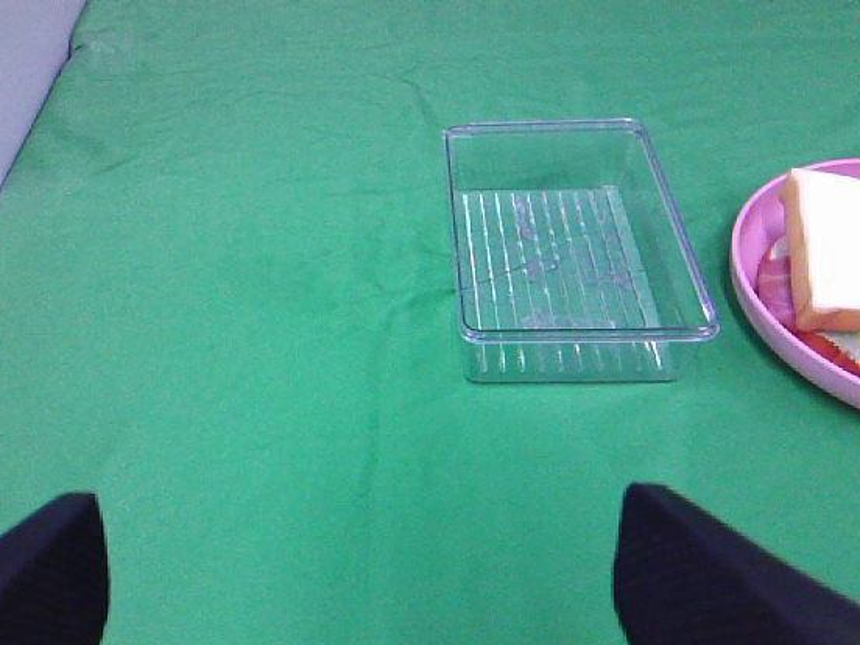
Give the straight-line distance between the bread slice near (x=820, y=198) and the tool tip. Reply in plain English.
44 cm, roughly.
